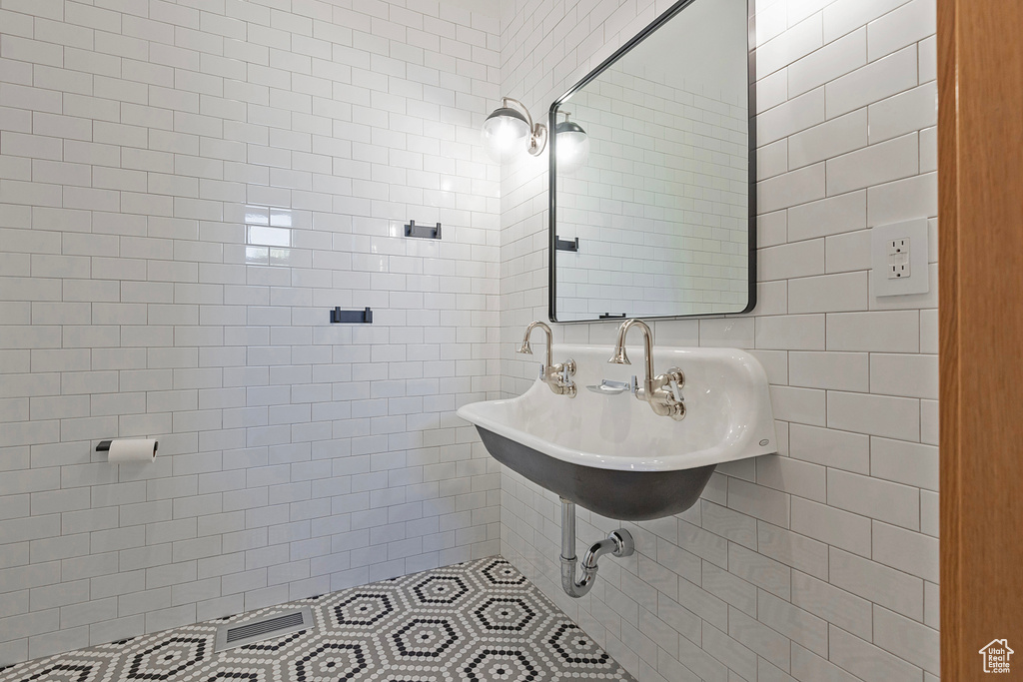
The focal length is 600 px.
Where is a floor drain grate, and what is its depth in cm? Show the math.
Location: (262, 629)
Endpoints: (216, 641), (312, 615)
Apparent span = √((312 - 216)² + (641 - 615)²) = 99 px
True span ≈ 29.4 cm
Depth = focal length · true span / apparent span = 600 · 29.4 / 99 = 178.2 cm
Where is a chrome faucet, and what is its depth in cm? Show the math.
Location: (652, 384)
Endpoints: (622, 323), (680, 419)
Apparent span = √((680 - 622)² + (419 - 323)²) = 112 px
True span ≈ 23.5 cm
Depth = focal length · true span / apparent span = 600 · 23.5 / 112 = 125.9 cm
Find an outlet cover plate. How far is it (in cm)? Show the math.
Location: (914, 258)
Endpoints: (896, 295), (904, 221)
Apparent span = √((904 - 896)² + (295 - 221)²) = 74 px
True span ≈ 11.9 cm
Depth = focal length · true span / apparent span = 600 · 11.9 / 74 = 96.5 cm
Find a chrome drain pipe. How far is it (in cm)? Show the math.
Location: (591, 555)
Endpoints: (569, 596), (611, 530)
Apparent span = √((611 - 569)² + (596 - 530)²) = 78 px
True span ≈ 19.6 cm
Depth = focal length · true span / apparent span = 600 · 19.6 / 78 = 150.8 cm
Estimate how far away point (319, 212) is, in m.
1.936
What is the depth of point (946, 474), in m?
0.914
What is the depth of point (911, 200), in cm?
94.6
